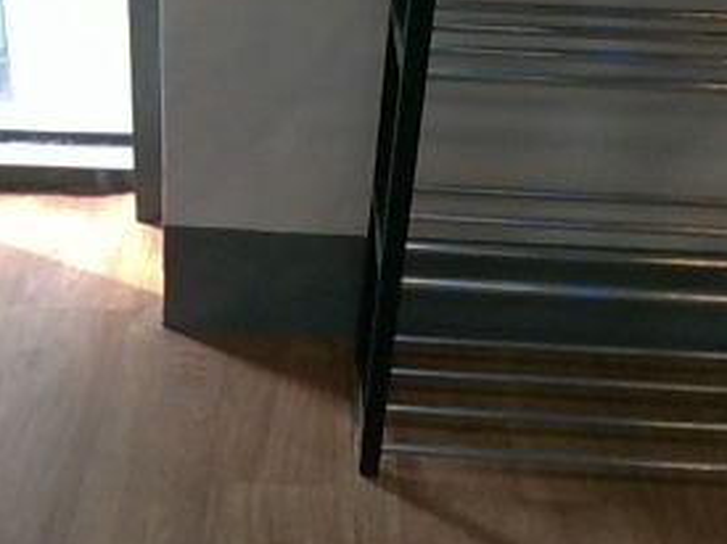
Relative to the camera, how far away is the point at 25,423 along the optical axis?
3.058 feet

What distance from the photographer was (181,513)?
845mm

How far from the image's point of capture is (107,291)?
1.159m

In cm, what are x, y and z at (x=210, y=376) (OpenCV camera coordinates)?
(-15.3, 10.4, 103.4)

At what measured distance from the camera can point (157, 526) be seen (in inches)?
32.52

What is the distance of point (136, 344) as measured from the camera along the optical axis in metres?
1.071

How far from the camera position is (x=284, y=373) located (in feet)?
3.434

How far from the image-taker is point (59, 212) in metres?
1.318

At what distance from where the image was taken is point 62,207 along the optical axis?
1.334 metres

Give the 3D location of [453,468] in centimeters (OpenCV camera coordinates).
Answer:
(7.8, 17.4, 93.3)

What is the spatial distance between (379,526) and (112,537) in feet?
0.710

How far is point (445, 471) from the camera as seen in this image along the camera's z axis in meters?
0.928

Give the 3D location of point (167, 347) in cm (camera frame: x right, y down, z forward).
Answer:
(-20.2, 7.8, 107.2)
